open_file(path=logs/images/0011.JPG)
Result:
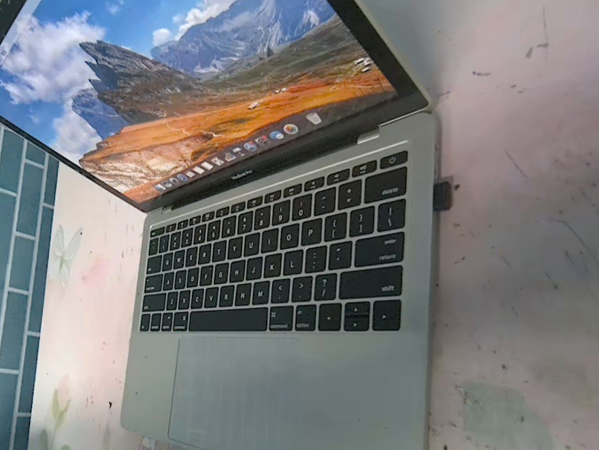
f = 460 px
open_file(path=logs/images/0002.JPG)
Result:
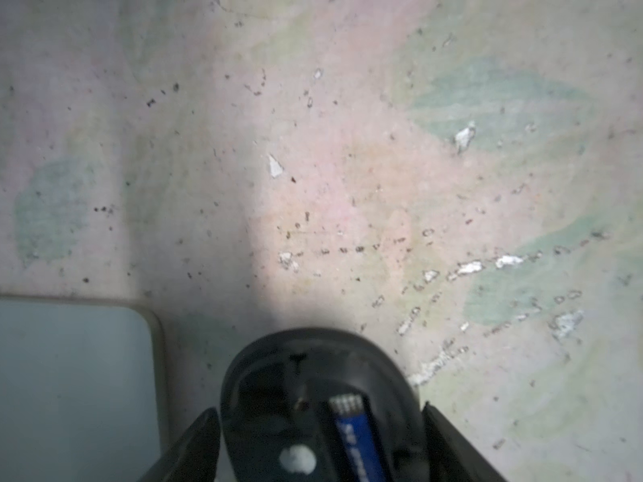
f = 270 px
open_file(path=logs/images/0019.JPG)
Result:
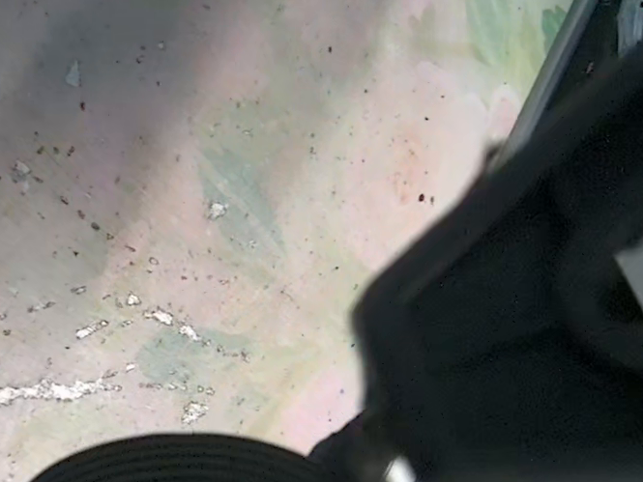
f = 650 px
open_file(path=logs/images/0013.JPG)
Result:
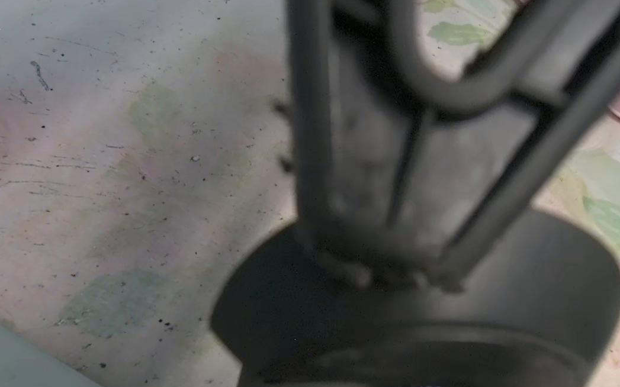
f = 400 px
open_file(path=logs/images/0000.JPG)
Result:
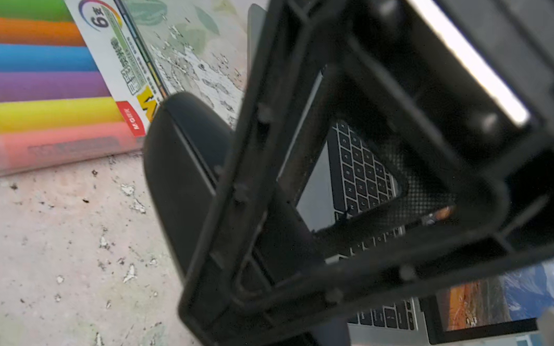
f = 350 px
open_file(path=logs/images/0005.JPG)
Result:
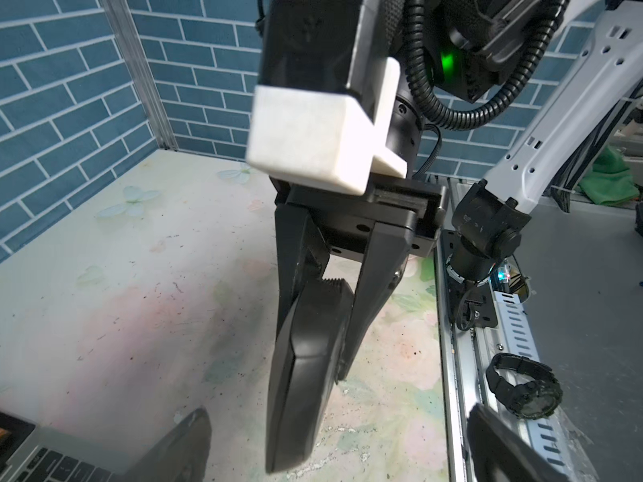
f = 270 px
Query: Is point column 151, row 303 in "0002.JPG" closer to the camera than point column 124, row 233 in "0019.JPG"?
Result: yes
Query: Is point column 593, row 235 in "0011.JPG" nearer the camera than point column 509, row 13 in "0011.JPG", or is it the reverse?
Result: point column 593, row 235 in "0011.JPG"
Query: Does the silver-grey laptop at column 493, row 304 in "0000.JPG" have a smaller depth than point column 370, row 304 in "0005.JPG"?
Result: no
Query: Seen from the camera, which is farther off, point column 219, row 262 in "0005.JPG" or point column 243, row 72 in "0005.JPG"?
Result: point column 243, row 72 in "0005.JPG"
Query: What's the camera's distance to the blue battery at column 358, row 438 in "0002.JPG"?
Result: 7.5 centimeters
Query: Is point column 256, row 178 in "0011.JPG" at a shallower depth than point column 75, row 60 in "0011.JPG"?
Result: no
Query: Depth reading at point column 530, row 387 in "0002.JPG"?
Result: 8.9 centimeters
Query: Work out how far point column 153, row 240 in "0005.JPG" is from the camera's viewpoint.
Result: 50.2 centimeters
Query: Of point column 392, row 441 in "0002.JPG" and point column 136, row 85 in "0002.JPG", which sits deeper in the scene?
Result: point column 136, row 85 in "0002.JPG"
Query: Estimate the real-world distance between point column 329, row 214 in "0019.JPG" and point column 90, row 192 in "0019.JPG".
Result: 10.0 centimeters
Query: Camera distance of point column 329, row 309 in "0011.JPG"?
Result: 31.1 centimeters
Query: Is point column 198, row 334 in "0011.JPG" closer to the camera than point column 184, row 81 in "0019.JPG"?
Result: no
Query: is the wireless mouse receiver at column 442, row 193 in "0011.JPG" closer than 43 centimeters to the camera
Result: yes
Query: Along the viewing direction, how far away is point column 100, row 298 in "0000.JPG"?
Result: 19.1 centimeters
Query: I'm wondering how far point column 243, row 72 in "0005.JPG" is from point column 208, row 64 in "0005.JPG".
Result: 8.4 centimeters
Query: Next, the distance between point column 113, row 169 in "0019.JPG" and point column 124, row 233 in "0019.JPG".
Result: 1.8 centimeters
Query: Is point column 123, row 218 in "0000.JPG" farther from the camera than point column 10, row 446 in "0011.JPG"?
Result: no
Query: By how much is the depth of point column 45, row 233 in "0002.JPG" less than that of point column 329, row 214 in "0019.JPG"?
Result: 15.2 centimeters
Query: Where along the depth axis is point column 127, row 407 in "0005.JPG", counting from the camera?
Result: 31.0 centimeters
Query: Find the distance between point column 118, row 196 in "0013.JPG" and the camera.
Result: 22.9 centimeters
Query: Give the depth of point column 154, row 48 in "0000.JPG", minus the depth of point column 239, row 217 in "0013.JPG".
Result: 7.9 centimeters
